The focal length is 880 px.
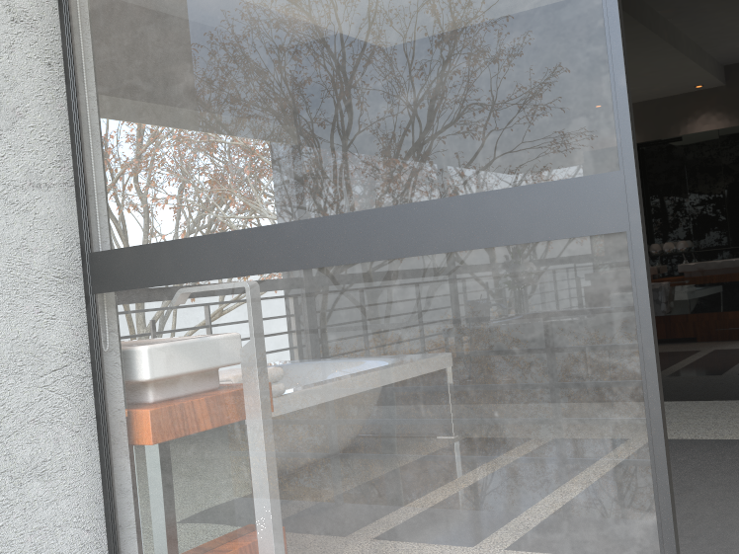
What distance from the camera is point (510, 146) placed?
2796 millimetres

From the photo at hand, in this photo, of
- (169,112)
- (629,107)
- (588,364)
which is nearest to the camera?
(629,107)

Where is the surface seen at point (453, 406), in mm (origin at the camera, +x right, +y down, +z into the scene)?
(105, 161, 1089)

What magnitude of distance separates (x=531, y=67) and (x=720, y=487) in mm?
1842

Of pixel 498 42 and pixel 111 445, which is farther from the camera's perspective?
pixel 498 42

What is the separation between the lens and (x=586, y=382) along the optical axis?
1.66 m

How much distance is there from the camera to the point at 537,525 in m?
2.49

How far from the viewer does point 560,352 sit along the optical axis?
1.66 metres

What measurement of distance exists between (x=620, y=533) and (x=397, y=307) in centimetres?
162

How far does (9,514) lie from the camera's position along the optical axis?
1.80 meters

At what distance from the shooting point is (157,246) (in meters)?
1.88

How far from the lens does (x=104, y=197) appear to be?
3396 millimetres

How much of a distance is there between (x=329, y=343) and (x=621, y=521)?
1.48 m

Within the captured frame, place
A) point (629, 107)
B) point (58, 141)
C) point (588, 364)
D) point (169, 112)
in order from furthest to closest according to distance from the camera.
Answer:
point (169, 112), point (58, 141), point (588, 364), point (629, 107)

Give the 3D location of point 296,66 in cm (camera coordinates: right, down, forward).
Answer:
(-31, -90, 375)

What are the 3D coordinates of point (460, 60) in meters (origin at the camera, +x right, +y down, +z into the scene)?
(0.34, -0.81, 3.28)

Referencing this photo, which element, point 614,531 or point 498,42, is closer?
point 614,531

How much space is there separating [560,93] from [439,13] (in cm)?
65

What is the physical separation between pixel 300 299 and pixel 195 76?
59.0 inches

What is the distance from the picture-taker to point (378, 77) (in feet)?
10.8

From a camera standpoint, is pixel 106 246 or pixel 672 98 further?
pixel 672 98

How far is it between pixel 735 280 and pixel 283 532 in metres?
3.90

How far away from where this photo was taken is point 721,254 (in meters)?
5.51
